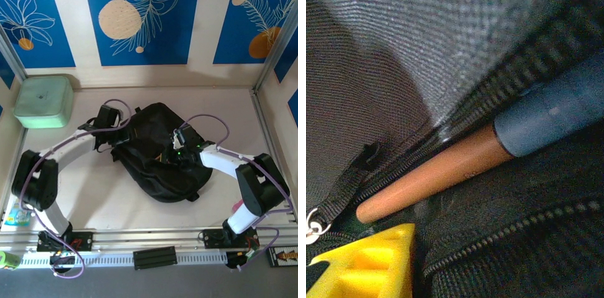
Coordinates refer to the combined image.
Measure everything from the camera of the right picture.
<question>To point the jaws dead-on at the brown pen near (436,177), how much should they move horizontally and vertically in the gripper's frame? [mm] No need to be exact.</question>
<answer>Right: 1mm, then up: 28mm.</answer>
